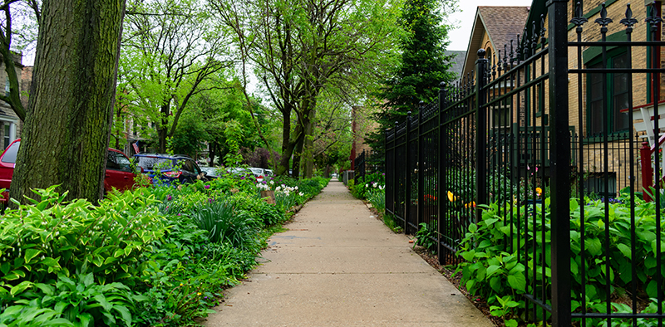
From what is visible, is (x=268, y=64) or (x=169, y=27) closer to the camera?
(x=268, y=64)

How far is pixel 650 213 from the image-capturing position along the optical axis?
10.7ft

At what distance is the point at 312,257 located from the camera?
589 centimetres

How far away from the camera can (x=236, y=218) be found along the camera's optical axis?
601cm

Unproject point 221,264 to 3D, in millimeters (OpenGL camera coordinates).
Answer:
(-1203, -1095, -4770)

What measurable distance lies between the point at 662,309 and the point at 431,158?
137 inches

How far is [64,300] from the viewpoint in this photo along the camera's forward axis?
2.59 metres

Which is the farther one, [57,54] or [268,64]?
[268,64]

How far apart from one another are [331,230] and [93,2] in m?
5.72

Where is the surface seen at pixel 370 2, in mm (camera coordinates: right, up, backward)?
(1164, 4951, -13547)

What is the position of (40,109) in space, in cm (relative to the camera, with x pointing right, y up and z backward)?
(-269, 50, -406)

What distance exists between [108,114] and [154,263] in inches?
78.9

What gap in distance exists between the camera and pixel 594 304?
2.86 m

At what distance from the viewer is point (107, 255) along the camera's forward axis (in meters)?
2.97

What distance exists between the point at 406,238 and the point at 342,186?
3213cm

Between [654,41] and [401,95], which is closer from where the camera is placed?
[654,41]

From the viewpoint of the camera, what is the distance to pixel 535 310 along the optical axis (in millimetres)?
2988

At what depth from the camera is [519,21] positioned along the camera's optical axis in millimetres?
18531

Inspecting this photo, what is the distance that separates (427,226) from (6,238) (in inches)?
196

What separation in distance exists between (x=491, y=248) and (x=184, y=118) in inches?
1304

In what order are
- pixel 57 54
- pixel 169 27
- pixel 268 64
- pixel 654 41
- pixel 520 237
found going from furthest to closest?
pixel 169 27, pixel 268 64, pixel 57 54, pixel 520 237, pixel 654 41

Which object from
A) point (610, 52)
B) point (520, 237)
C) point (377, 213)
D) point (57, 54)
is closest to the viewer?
point (520, 237)

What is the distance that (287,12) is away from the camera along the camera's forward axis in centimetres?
1309
